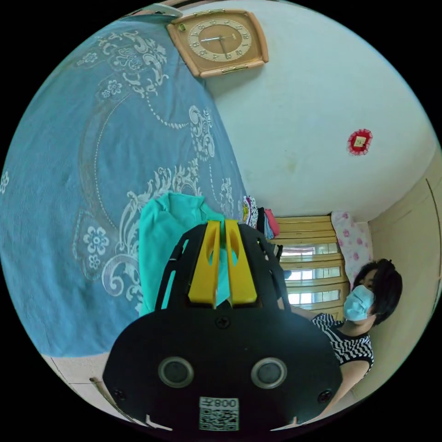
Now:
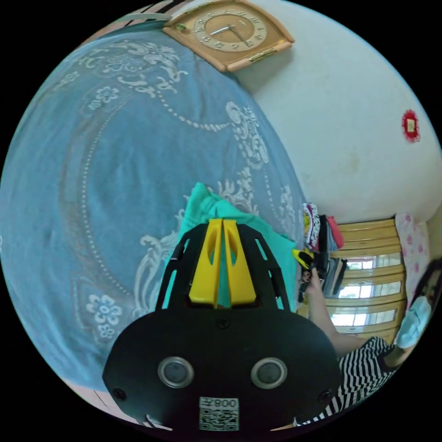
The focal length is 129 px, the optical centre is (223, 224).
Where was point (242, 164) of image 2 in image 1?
[193, 156]
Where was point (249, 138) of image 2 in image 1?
[202, 136]
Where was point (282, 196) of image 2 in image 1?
[223, 185]
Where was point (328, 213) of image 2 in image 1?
[266, 206]
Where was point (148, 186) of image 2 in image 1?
[134, 160]
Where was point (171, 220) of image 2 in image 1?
[144, 185]
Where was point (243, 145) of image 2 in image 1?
[196, 141]
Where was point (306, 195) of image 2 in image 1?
[246, 189]
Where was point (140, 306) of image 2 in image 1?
[121, 240]
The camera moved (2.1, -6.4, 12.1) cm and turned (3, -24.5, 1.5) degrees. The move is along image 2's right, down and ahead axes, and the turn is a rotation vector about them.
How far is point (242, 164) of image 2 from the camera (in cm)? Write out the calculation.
Match in image 1: (193, 156)
Lens distortion: too large to triangulate
Depth by eye ~ 34.8 cm
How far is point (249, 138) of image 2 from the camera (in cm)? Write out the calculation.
Match in image 1: (202, 136)
Lens distortion: too large to triangulate
Depth by eye ~ 40.1 cm
